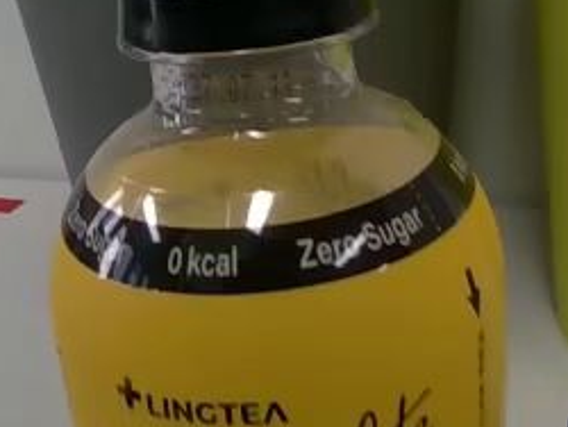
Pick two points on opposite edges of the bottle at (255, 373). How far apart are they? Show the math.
Physical span ≈ 5.7 cm
Edges: (62, 373), (503, 373)
Span in the image = 503 - 62 = 441 px
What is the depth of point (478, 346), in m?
0.108
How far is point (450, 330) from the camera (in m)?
0.104
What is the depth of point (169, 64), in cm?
10.8
